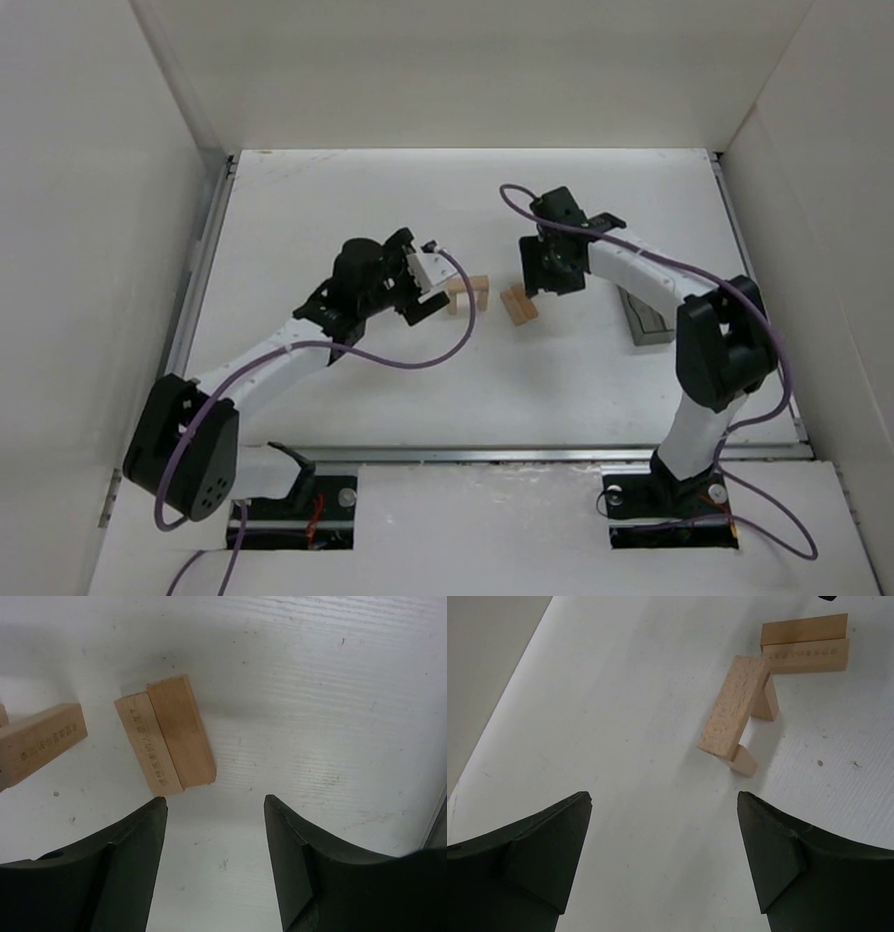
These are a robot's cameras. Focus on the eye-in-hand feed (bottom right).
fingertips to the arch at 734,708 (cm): 9
